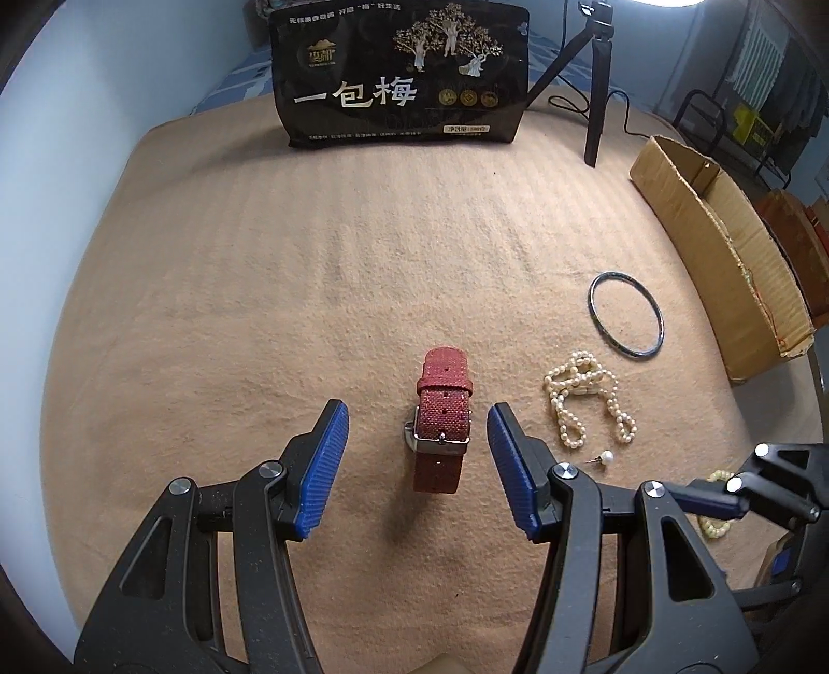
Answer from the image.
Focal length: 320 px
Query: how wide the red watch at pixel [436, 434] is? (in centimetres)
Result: Best guess: 2.0 centimetres.
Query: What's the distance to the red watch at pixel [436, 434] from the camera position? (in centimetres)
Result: Around 10.7 centimetres.
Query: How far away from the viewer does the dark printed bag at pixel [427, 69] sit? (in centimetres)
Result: The camera is 21.7 centimetres from the dark printed bag at pixel [427, 69].
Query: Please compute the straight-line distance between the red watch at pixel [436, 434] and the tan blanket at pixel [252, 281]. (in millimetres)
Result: Looks like 160 millimetres.
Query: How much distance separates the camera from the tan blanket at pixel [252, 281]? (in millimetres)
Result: Estimated at 194 millimetres.
